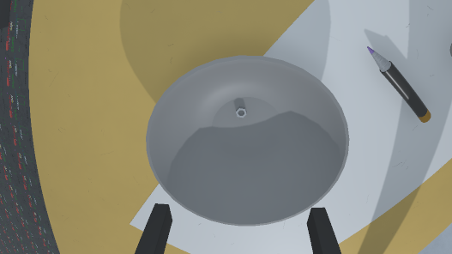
Can you confirm the jaws are lined up with the bowl at [251, 148] to within 2 centimetres?
1) Yes 2) No
2
how much further forward from the jaw tips to the marker at [401, 86]
1) 6.5 centimetres 2) 36.4 centimetres 3) 20.5 centimetres 4) 11.5 centimetres
4
I'm aiming for the marker at [401, 86]: left or right from here?
1) left 2) right
2
Quick check: fingertips to the nut at [241, 114], along the approach axis, how far?
1) 6.6 centimetres 2) 12.6 centimetres
2
